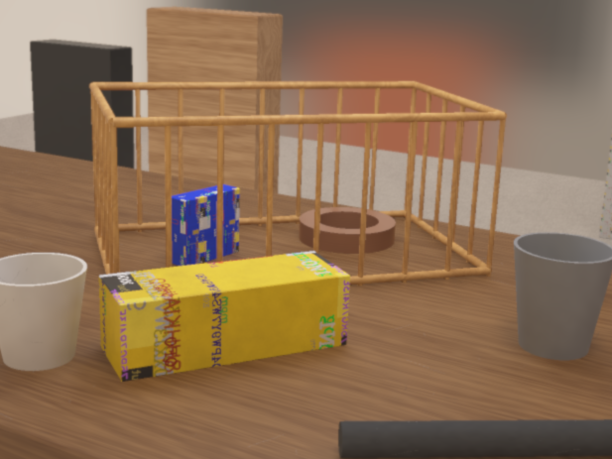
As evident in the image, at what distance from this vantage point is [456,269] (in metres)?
0.98

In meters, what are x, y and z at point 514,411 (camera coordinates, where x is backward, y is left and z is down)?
(-0.694, -0.159, 0.139)

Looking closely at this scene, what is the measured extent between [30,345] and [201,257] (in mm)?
299

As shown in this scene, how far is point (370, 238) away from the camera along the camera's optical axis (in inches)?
41.36

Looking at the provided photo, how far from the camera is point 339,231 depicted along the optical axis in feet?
3.45

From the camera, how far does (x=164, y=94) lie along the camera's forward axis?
86.36 inches

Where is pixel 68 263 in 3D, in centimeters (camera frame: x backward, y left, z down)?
(-77.2, 19.9, 2.8)

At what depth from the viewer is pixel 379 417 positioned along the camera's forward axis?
26.70 inches

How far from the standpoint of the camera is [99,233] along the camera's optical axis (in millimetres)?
1043

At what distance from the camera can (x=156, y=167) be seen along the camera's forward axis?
2258 mm

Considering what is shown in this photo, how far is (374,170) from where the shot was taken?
116.9 cm

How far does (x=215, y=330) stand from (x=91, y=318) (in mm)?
158

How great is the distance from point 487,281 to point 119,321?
433 mm

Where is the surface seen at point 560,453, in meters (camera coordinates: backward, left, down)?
(-0.622, -0.174, 0.153)

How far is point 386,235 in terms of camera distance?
106.5cm

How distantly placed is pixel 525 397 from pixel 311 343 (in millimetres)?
184
